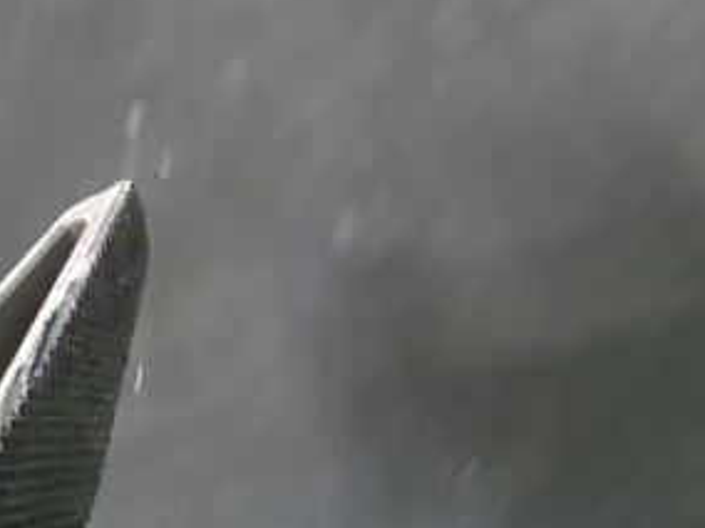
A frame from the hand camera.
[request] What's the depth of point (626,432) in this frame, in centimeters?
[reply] 21.2 cm
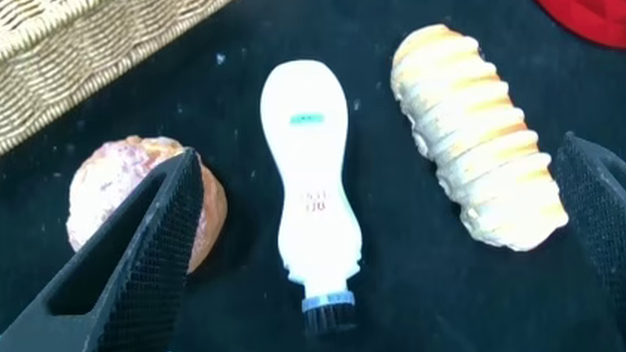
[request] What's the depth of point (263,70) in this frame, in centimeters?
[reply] 30.9 cm
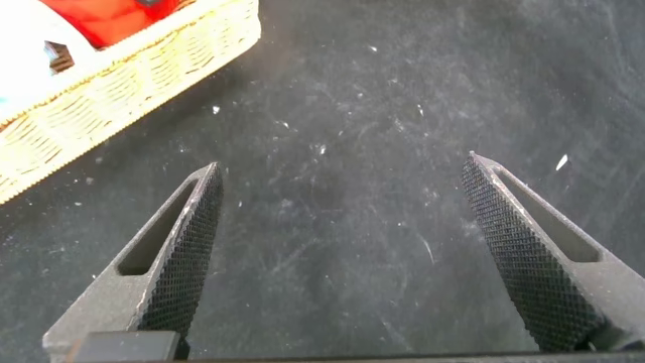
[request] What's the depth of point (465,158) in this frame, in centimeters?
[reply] 28.7 cm
